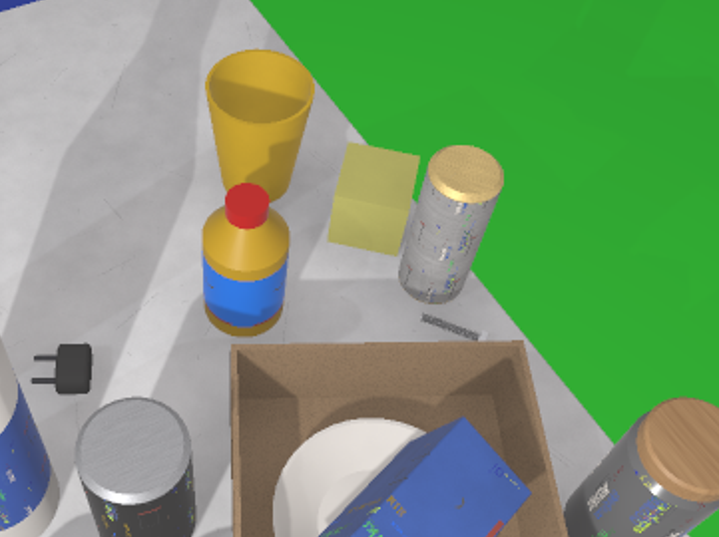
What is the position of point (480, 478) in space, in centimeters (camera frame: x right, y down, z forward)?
(7.1, 12.3, 53.2)

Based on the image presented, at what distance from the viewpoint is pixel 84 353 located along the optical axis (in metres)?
0.634

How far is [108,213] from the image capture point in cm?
73.9

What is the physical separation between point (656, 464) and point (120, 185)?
478 mm

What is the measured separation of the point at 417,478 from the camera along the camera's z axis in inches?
20.28

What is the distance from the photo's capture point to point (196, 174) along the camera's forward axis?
0.775 meters

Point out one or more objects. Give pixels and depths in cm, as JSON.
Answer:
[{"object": "cup", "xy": [259, 100], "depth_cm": 75.1}, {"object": "box", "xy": [413, 532], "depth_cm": 50.1}, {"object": "block", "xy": [373, 197], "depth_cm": 70.5}]

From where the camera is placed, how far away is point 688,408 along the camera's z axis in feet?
1.743

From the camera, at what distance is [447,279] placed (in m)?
0.694

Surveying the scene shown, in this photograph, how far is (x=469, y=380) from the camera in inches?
25.98

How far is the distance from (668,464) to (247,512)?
26.8 cm

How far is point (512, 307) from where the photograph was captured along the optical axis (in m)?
1.705

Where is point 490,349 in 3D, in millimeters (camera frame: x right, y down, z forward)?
(89, 55, 624)
